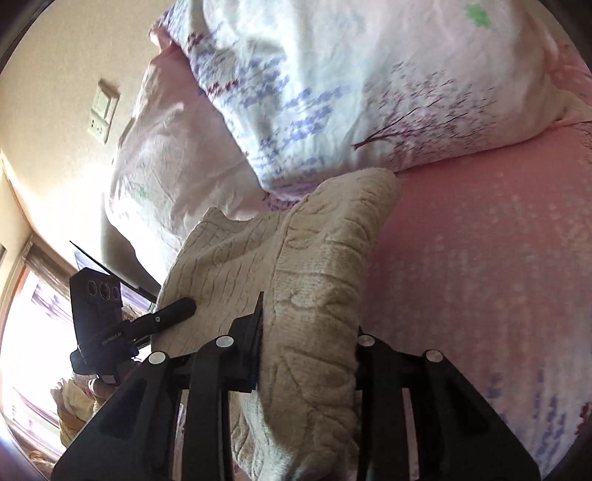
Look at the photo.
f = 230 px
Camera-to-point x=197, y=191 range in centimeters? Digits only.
30.4
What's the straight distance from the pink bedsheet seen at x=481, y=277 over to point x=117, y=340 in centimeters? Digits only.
28.4
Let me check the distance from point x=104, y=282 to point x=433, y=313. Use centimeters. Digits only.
33.7
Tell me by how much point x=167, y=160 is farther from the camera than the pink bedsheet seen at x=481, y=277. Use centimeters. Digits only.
16.3
